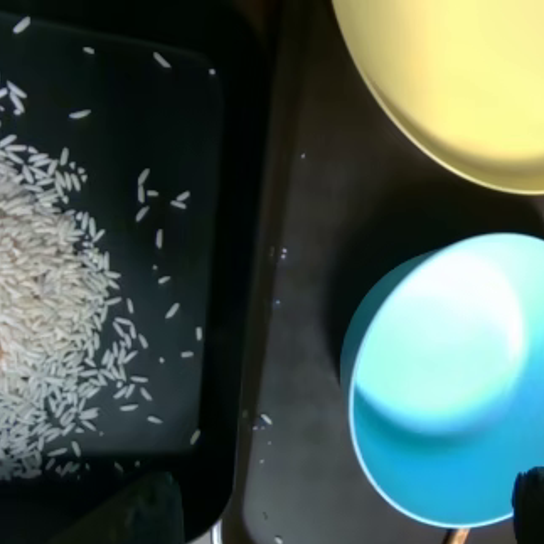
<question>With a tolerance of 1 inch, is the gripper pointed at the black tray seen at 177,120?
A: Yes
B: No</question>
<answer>B</answer>
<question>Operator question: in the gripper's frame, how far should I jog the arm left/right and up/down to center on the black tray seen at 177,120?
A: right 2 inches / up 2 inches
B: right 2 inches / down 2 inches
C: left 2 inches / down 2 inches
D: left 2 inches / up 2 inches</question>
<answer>D</answer>
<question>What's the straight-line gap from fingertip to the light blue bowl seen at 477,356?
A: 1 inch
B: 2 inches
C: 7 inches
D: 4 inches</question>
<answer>C</answer>
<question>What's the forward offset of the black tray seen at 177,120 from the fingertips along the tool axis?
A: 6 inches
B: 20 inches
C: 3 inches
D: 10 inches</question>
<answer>A</answer>
